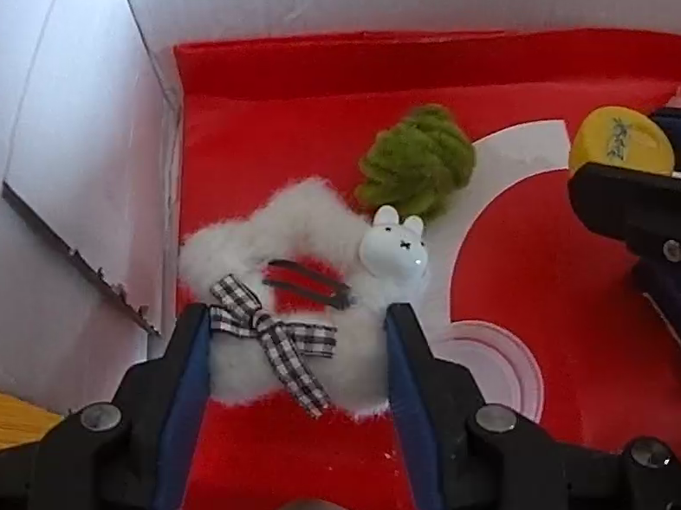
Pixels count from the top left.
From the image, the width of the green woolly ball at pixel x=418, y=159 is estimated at 1.1 in.
